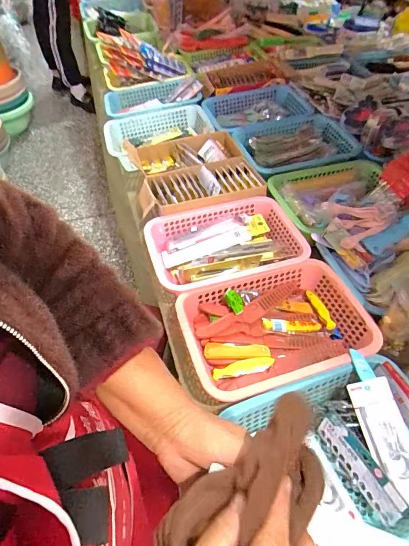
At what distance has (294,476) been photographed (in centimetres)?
26.6

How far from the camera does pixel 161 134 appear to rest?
1127 millimetres

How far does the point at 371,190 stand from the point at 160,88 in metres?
0.801

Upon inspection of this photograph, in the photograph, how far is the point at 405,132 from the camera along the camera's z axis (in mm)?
866

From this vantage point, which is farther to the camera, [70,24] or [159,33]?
[70,24]

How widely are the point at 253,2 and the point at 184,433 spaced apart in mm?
2056

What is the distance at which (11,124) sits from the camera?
6.088 feet

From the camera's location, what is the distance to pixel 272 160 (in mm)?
920

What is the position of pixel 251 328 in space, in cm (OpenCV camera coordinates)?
(8.4, 9.9, 62.9)

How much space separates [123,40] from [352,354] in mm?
1273

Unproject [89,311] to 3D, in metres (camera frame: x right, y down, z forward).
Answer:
(-0.100, 0.033, 0.308)

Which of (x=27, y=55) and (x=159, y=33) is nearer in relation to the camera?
(x=159, y=33)

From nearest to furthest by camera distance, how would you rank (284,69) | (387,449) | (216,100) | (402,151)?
(387,449), (402,151), (216,100), (284,69)

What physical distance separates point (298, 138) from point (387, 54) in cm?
75.3

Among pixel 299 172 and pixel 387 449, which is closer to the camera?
pixel 387 449

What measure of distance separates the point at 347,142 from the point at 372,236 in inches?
15.61

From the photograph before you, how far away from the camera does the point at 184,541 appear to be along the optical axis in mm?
250

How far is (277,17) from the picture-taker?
1.610m

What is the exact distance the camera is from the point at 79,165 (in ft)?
5.557

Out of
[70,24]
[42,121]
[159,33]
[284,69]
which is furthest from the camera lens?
[42,121]

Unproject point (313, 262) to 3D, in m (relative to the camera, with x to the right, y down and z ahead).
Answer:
(0.212, -0.020, 0.691)

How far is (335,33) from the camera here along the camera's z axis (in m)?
1.479

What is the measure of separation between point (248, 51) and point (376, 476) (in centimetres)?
144.0
